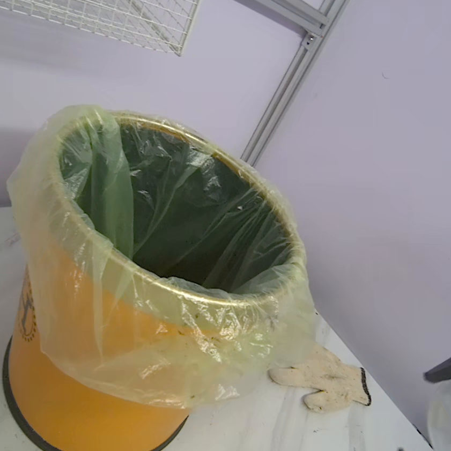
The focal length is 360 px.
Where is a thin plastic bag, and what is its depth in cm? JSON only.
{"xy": [162, 244], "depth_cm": 46.0}
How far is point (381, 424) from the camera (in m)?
0.64
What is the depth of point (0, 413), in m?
0.38
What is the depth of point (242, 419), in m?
0.51
